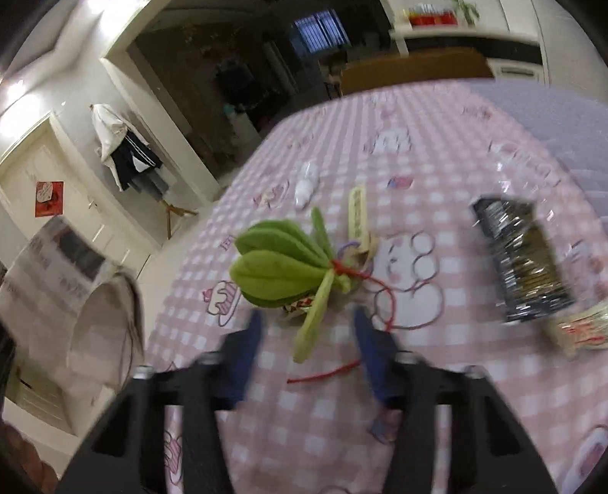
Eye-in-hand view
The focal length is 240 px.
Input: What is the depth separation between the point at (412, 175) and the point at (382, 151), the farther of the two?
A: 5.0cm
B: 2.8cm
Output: A: 5.0cm
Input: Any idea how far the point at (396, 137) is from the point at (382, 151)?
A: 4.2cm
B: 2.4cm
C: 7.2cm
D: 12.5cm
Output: A: 4.2cm
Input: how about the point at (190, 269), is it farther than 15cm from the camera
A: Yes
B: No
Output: A: Yes
